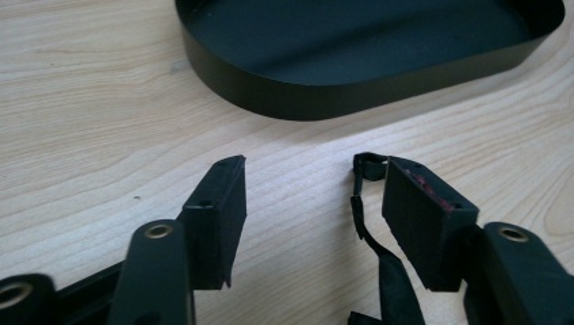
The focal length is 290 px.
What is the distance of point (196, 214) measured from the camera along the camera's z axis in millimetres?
71

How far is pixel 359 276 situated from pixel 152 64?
0.566 ft

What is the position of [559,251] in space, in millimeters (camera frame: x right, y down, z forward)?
(143, 46, 153)

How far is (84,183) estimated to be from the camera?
0.141 metres

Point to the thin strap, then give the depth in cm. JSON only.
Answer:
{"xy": [359, 220], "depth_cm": 14.4}

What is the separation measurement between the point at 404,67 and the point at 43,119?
22.5 cm

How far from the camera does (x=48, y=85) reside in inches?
6.58

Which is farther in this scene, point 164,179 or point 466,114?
point 466,114

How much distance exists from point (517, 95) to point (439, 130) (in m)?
0.081

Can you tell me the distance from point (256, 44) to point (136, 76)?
0.265 ft

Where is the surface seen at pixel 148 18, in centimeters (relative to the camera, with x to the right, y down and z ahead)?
(-9.8, -10.2, 20.6)

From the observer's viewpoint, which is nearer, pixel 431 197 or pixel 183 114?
pixel 431 197

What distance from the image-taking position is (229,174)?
0.088 meters

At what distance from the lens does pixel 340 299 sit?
0.422 ft

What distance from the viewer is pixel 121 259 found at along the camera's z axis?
12.6 centimetres

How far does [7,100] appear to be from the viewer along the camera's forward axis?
6.25 inches

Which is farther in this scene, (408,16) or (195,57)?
(408,16)

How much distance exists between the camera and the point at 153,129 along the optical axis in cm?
16.1
